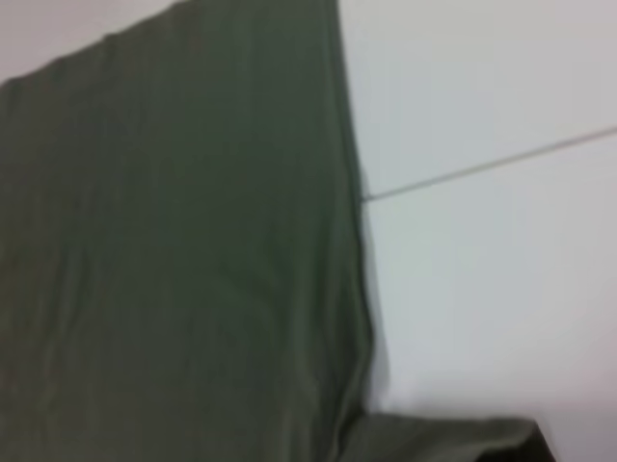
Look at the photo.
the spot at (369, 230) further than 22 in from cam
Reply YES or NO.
NO
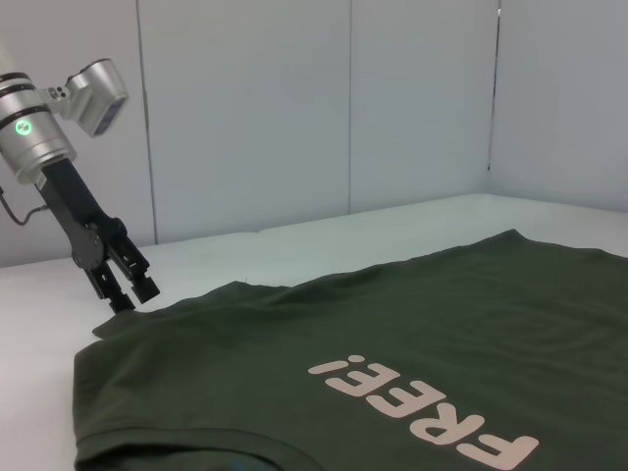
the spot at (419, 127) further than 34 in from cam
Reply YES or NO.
YES
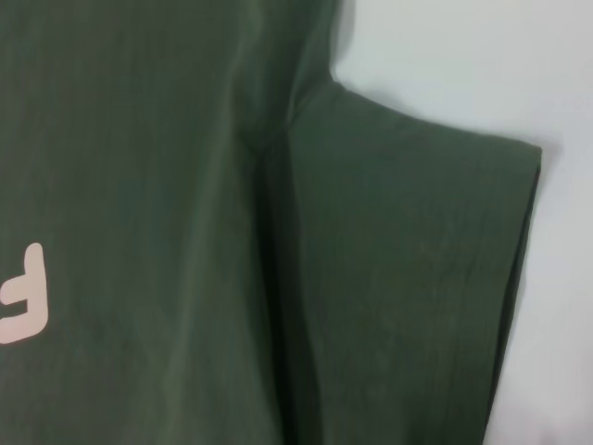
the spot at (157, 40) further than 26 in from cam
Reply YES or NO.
NO
